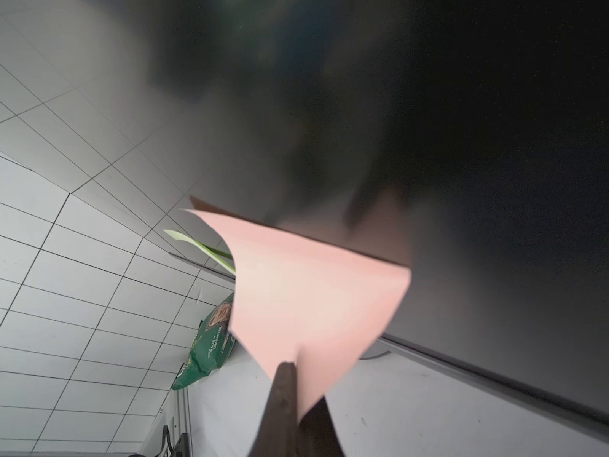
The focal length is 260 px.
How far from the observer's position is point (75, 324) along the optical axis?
612mm

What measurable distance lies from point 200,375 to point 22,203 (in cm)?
51.7

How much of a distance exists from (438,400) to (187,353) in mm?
743

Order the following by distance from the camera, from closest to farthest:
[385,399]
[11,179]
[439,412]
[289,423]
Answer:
[289,423], [439,412], [385,399], [11,179]

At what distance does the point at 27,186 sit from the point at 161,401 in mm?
647

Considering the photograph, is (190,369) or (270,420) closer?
(270,420)

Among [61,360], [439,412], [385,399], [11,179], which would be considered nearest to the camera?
[439,412]

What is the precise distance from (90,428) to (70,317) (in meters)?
0.33

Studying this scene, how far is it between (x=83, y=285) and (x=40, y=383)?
25.2 cm

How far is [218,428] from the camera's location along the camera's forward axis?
0.51 meters

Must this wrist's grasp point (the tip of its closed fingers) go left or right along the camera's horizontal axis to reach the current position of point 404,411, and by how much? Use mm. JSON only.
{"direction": "right", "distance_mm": 110}

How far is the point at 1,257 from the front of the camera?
51.9cm

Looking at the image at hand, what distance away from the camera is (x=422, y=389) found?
10.82 inches

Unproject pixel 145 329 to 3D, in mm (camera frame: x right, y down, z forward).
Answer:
(-445, 264, 699)

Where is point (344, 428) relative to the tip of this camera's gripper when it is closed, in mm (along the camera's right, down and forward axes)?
(52, 182, 225)

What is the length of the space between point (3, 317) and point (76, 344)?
0.498 ft

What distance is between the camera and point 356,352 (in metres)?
0.08

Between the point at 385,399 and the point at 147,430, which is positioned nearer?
the point at 385,399

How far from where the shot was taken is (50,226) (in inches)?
21.64

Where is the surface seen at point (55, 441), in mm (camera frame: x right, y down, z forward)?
(-655, 523, 647)

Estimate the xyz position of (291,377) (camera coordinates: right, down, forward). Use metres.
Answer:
(-0.004, 0.040, 0.074)

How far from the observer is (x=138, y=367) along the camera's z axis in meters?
0.71

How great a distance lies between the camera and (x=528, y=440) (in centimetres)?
20.6

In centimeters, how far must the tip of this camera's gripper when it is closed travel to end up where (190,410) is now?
71.4

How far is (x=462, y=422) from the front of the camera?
0.24 m

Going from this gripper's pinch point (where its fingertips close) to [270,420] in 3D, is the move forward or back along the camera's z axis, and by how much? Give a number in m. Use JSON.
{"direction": "back", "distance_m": 0.030}

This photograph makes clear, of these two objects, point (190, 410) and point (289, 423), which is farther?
point (190, 410)
